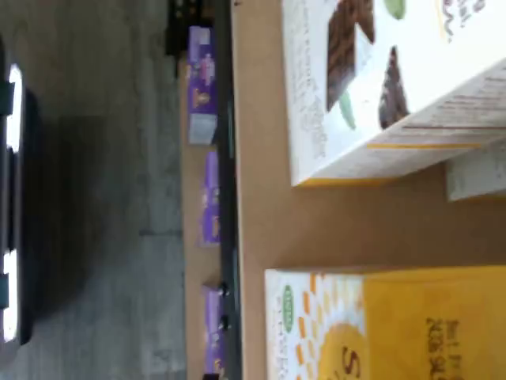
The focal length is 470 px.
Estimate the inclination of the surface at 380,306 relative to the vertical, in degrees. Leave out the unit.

77

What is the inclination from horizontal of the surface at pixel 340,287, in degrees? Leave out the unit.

89

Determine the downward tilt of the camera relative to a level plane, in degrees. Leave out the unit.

76

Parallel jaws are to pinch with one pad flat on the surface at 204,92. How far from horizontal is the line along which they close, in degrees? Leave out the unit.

85

